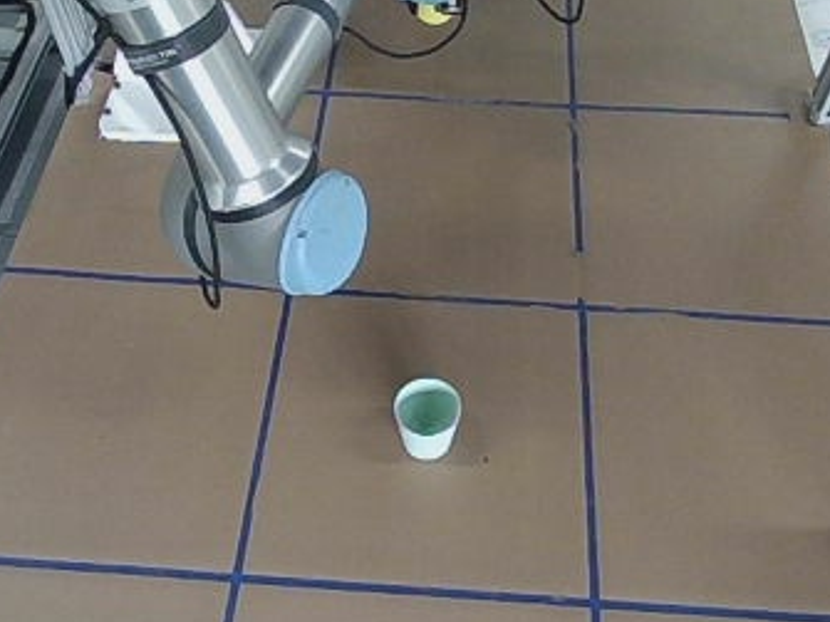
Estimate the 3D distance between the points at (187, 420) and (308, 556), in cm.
23.9
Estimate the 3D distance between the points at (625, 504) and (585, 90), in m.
0.723
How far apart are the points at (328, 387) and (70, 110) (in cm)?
66.7
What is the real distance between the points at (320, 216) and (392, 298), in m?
0.433
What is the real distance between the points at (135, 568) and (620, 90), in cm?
103.3
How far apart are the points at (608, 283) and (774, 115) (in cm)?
44.9
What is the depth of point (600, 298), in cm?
124.5
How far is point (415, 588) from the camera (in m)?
1.016
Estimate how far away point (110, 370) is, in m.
1.180
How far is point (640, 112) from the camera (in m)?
1.456
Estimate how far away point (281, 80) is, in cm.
99.5
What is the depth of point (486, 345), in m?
1.198
